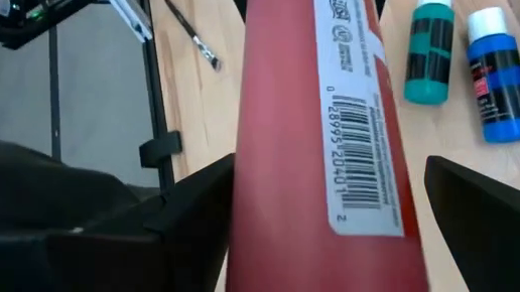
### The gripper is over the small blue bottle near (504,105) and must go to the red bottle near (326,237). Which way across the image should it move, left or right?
left

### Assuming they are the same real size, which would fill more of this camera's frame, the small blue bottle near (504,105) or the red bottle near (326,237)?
the red bottle

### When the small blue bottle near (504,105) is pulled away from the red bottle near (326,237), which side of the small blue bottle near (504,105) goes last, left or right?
left

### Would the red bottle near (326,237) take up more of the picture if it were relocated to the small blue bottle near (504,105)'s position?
no

